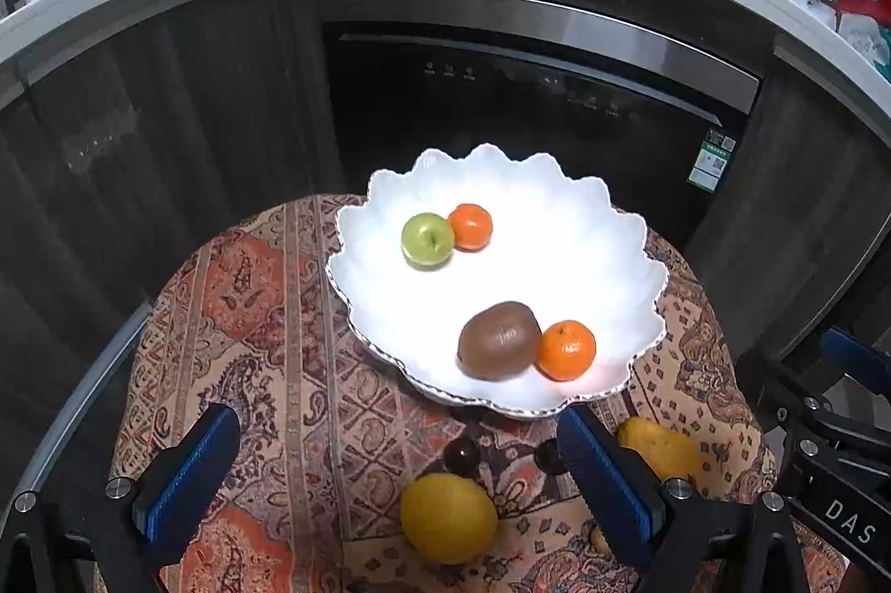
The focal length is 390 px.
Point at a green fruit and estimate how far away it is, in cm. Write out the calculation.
Pixel: (429, 240)
Edges: (427, 212), (427, 267)
Span in the image = 267 - 212 = 55 px
Real span ≈ 4.9 cm
Distance from the camera = focal length · real span / span in the image = 390 · 4.9 / 55 = 34.7 cm
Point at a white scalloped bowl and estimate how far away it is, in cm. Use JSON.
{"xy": [562, 253], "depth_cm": 36.7}
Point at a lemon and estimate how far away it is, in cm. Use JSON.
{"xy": [446, 515], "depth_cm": 19.7}
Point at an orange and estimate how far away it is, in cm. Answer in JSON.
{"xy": [566, 345], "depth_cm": 26.7}
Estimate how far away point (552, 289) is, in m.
0.348
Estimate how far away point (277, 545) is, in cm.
22.4
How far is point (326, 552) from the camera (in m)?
0.222
